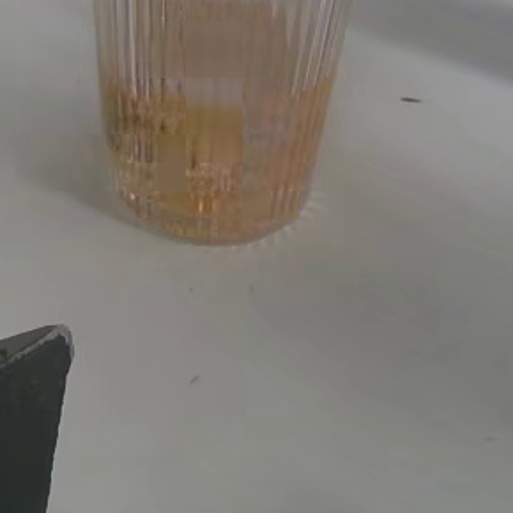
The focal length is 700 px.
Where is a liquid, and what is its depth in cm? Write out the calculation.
Position in the image: (213, 117)
Endpoints: (107, 120), (322, 120)
Apparent size = 322 − 107 = 215 px
Actual size ≈ 6.1 cm
Depth = focal length × actual size / apparent size = 700 × 6.1 / 215 = 19.9 cm
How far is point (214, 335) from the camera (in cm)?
18.2
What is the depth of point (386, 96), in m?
0.258
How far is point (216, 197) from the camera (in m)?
0.202
